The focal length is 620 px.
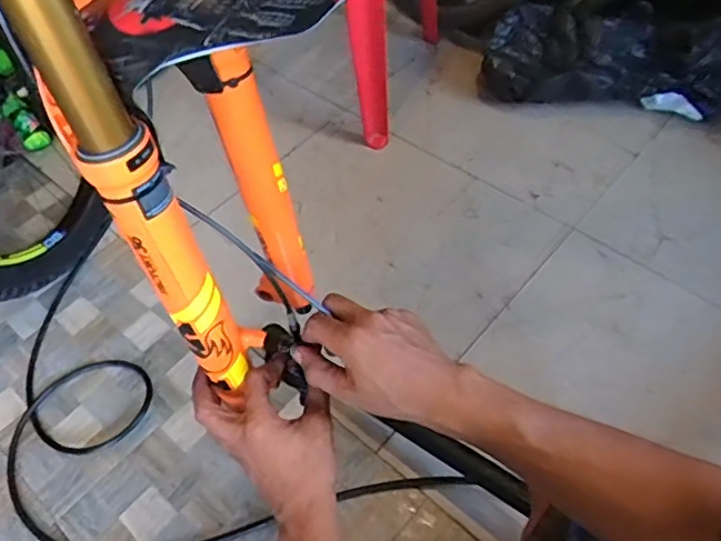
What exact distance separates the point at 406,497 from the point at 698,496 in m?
0.533

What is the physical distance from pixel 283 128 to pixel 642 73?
79.9cm

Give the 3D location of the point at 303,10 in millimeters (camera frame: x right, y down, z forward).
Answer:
(-32, -145, 343)

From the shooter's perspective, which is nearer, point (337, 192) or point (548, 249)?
point (548, 249)

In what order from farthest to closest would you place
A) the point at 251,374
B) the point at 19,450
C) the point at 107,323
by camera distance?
the point at 107,323 > the point at 19,450 > the point at 251,374

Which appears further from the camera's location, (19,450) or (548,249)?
(548,249)

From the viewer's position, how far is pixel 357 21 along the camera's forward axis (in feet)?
3.978

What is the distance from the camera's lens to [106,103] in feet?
1.215

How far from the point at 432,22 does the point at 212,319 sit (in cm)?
140.4

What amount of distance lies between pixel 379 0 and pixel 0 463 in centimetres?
105.4

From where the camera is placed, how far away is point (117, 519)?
925mm

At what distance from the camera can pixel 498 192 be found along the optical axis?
1.307 metres

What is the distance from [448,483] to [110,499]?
1.689 ft

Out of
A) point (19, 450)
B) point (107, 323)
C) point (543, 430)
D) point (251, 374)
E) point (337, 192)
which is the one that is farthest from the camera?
point (337, 192)

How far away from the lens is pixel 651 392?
104.3 centimetres

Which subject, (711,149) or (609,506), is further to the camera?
(711,149)

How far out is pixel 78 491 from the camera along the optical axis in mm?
952

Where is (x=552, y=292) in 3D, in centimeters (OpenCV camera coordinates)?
(34.9, 4.0, 114.9)

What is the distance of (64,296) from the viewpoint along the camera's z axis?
1197 millimetres

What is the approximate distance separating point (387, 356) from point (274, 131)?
1025 millimetres

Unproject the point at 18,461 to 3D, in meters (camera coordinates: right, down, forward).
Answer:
(-0.555, 0.309, 0.988)

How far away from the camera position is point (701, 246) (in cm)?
119.1

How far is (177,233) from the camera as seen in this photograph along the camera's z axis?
45.0 cm
